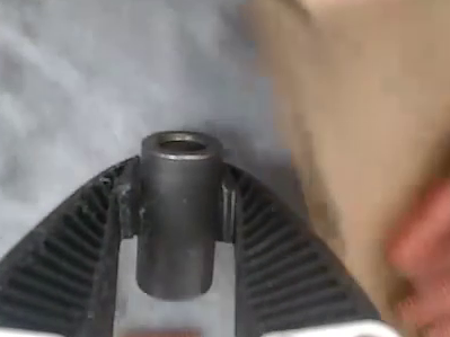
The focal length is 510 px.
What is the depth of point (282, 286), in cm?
8.9
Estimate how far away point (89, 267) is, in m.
0.09
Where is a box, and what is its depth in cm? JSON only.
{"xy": [380, 96], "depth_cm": 14.3}
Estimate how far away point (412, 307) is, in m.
0.16
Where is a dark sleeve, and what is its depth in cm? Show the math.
Position in the image: (176, 220)
Edges: (177, 299), (183, 132)
Apparent size = sqrt((183 - 177)^2 + (299 - 132)^2) = 167 px
Actual size: about 4.0 cm
Distance from the camera = focal length * actual size / apparent size = 510 * 4.0 / 167 = 12.2 cm
